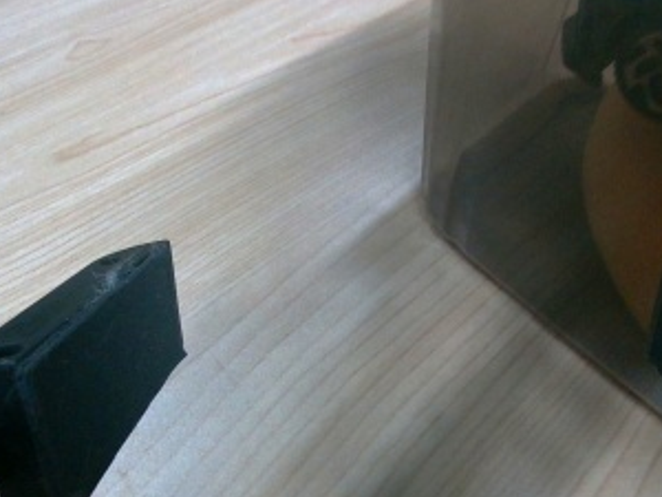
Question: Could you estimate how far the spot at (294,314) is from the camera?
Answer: 6.3 in

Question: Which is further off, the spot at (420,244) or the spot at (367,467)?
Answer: the spot at (420,244)

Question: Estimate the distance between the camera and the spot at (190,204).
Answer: 7.3 in

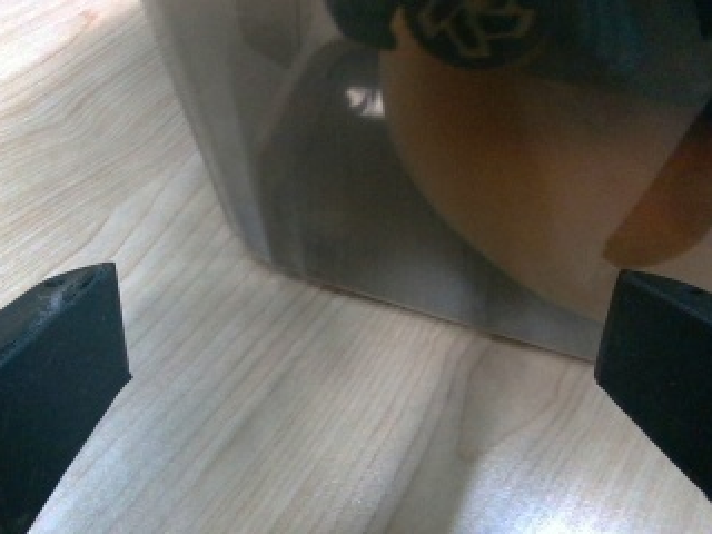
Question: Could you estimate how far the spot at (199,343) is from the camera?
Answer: 5.3 in

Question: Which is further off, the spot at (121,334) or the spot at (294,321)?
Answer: the spot at (294,321)

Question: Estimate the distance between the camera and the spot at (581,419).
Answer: 5.4 in

